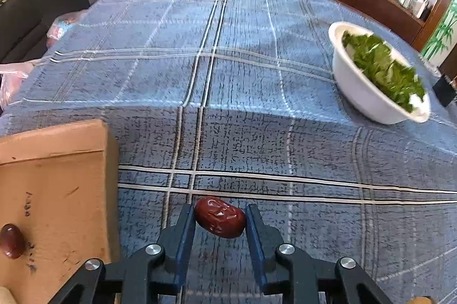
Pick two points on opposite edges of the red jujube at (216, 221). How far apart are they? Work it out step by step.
True size ≈ 2.0 cm
Opposite edges: (211, 233), (226, 203)
Size in pixels = √((226 − 211)² + (233 − 203)²) = 34 px
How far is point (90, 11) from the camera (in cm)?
24.5
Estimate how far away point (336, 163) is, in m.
0.15
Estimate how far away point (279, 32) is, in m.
0.23
